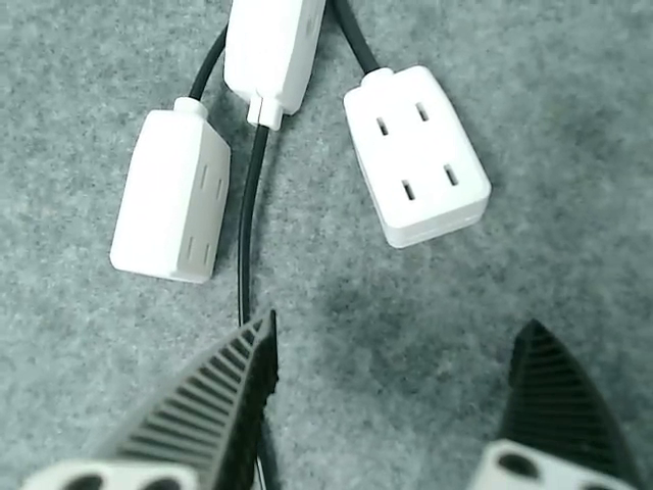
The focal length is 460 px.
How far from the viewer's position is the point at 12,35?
179 mm

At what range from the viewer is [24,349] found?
16.3cm

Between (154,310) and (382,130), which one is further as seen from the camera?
(154,310)

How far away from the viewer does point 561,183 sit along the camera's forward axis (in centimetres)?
14.5

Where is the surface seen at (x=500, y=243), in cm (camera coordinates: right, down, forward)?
(5.5, -0.1, 14.5)

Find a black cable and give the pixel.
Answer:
[249, 234]

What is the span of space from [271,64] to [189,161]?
0.122 feet

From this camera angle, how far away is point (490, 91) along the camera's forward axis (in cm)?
15.2

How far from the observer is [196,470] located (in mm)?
75

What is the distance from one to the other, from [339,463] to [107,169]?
12.9 cm

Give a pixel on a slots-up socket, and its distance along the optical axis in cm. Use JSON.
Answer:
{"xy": [414, 153], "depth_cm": 12.8}

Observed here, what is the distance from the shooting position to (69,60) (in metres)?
0.17

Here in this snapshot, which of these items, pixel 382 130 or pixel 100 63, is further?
pixel 100 63

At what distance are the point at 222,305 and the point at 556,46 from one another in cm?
13.9

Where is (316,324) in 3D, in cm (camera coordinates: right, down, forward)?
(-0.3, 2.6, 15.0)

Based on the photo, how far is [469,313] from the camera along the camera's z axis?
0.14 metres

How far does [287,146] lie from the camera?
0.521 feet

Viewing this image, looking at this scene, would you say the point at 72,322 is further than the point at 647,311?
Yes

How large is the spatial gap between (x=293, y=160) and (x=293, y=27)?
42mm

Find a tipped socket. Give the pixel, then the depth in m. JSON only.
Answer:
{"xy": [168, 195], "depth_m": 0.132}
